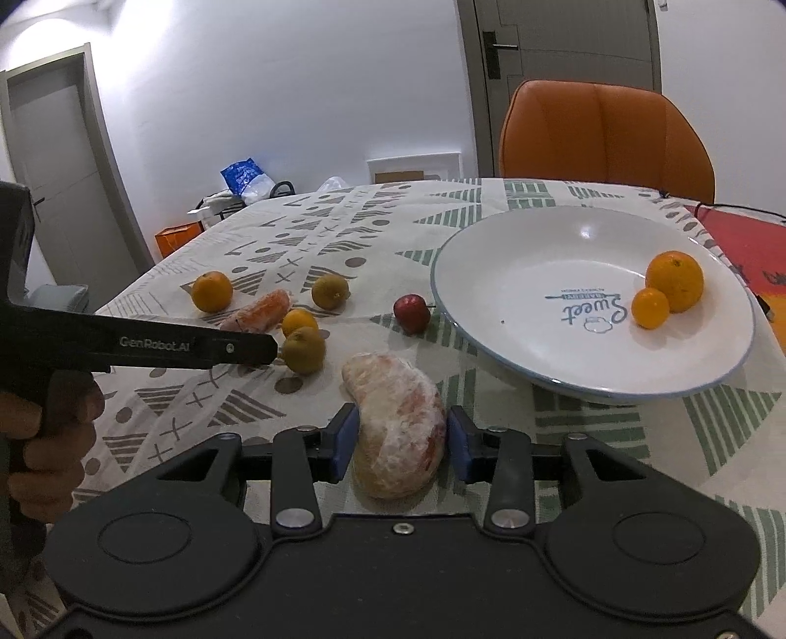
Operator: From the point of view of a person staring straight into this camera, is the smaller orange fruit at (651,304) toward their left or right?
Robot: left
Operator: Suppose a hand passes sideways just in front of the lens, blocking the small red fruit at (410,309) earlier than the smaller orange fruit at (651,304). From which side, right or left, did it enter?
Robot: left
